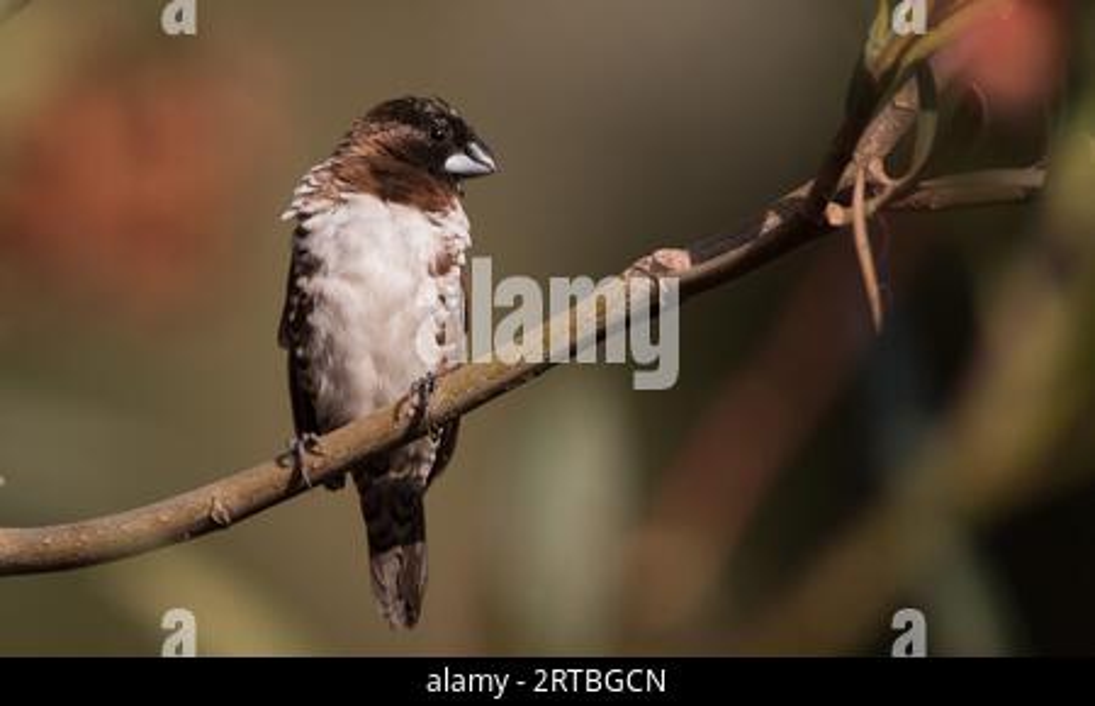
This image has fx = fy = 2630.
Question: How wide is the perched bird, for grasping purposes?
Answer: 3.3 centimetres

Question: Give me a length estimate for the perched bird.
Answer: 9.4 centimetres

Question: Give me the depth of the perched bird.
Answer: 47.0 centimetres

